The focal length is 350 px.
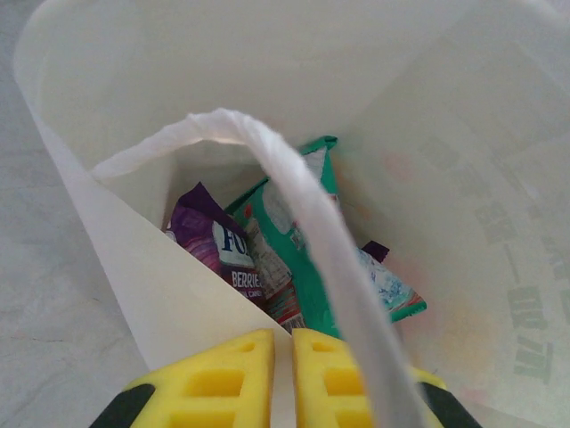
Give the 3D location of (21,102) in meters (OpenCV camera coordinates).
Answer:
(-0.240, -0.104, 0.322)

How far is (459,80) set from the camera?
0.168m

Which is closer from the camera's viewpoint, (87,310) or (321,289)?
(321,289)

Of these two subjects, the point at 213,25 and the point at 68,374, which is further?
the point at 68,374

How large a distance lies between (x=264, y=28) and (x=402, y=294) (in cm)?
16.4

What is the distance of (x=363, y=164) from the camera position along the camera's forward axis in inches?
9.93

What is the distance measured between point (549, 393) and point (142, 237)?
0.184m

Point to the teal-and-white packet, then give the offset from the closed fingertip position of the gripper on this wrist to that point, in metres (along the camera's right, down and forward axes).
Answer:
(302, 259), offset (0.014, -0.005, 0.147)

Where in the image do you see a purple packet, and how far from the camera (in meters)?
[214, 241], 0.221 meters

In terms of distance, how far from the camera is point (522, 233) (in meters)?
0.172

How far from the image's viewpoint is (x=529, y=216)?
0.553 ft

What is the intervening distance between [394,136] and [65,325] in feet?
0.978

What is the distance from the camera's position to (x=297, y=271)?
0.248 metres

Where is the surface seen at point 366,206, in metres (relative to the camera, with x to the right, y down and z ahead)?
(0.068, -0.007, 0.275)

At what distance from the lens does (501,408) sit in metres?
0.174

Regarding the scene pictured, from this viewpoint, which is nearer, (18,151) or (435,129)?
(435,129)

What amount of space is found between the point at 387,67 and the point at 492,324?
0.491 feet

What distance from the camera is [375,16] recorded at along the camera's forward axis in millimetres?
155

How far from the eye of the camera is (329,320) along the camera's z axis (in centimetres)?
23.3
